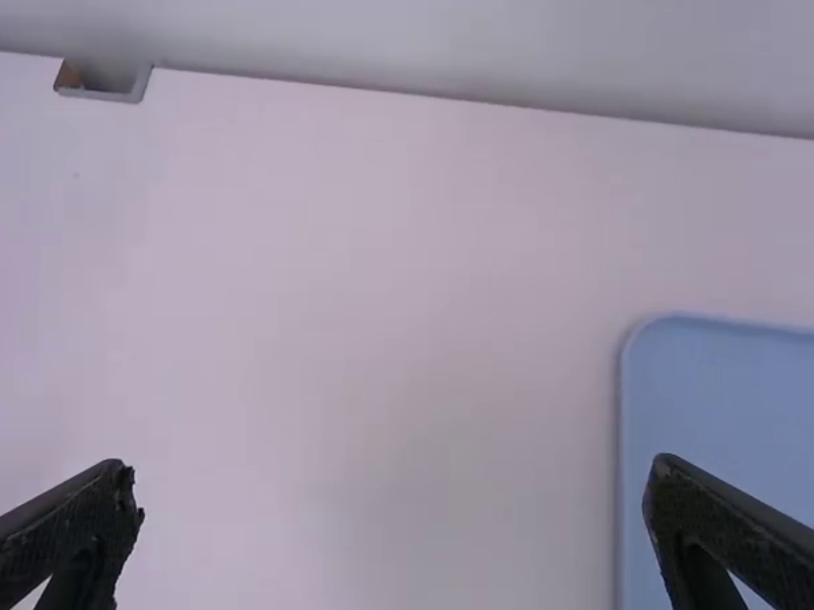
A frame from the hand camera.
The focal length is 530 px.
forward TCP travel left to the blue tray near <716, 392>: 17.3 centimetres
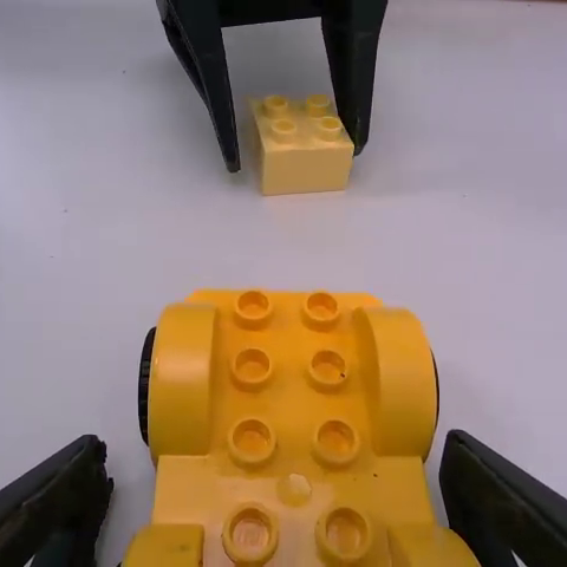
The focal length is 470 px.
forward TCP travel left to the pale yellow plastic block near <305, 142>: 9.8 centimetres
